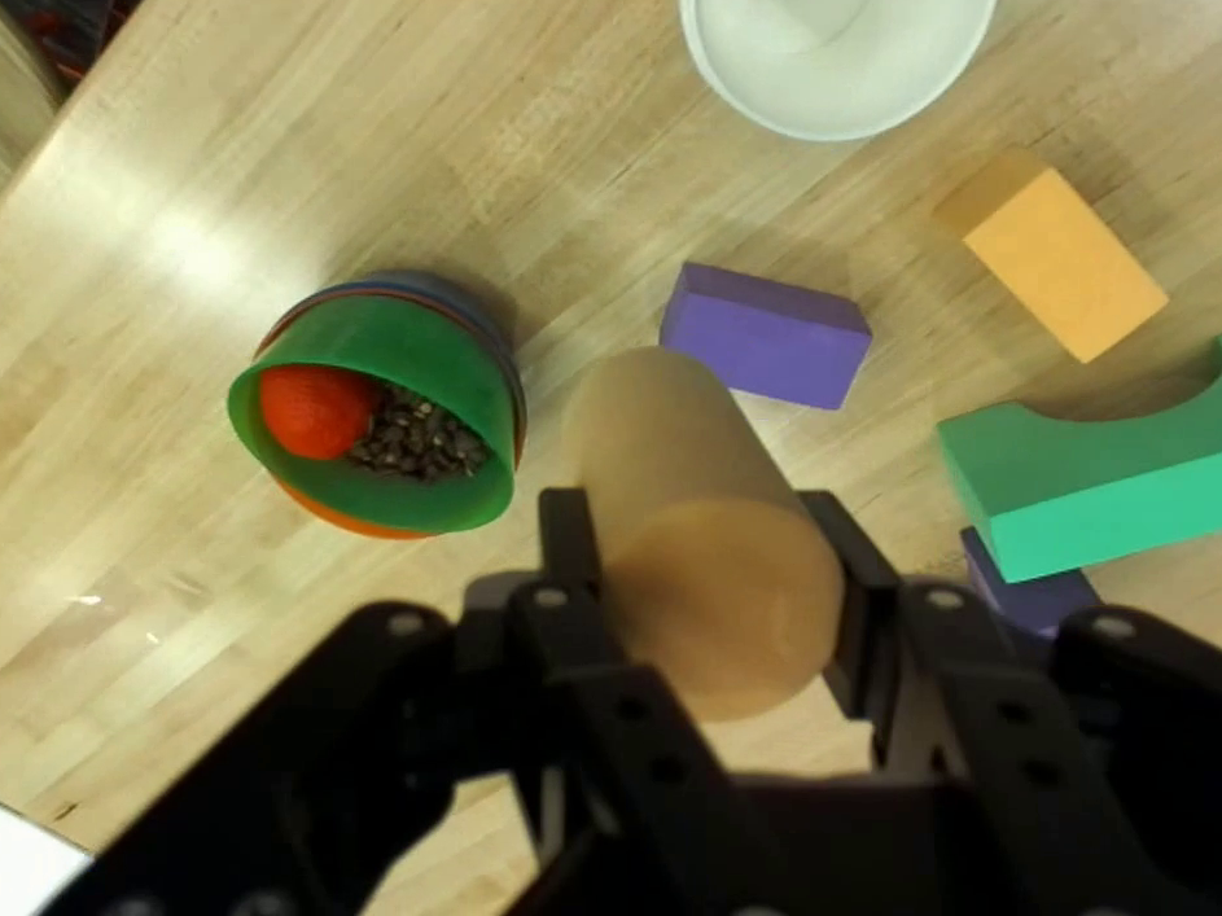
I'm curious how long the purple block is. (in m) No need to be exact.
0.08 metres
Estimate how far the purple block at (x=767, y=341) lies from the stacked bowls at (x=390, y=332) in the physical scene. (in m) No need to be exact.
0.15 metres
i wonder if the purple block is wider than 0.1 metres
Nope
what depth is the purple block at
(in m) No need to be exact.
0.38 metres
